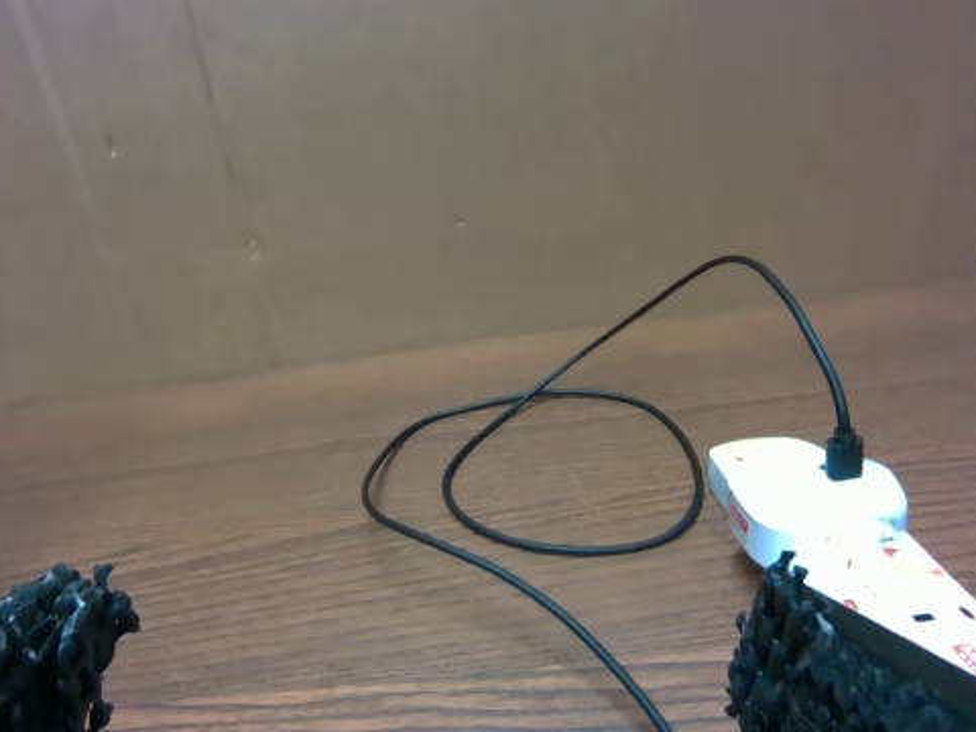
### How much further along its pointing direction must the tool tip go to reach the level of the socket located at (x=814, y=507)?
About 16.5 centimetres.

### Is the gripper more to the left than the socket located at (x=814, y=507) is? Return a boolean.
True

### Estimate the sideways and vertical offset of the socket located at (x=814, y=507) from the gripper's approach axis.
Right: 16.7 centimetres and down: 10.6 centimetres.

